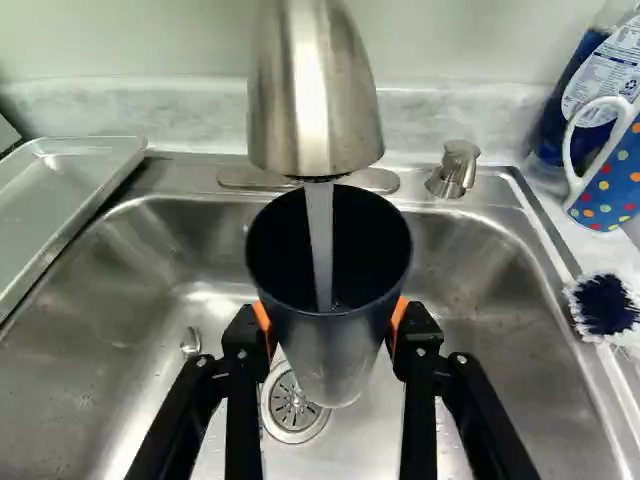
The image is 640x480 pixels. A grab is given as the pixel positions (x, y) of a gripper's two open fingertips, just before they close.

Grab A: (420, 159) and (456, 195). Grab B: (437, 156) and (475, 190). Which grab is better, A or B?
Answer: B

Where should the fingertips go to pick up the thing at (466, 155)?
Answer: [[427, 174], [482, 165]]

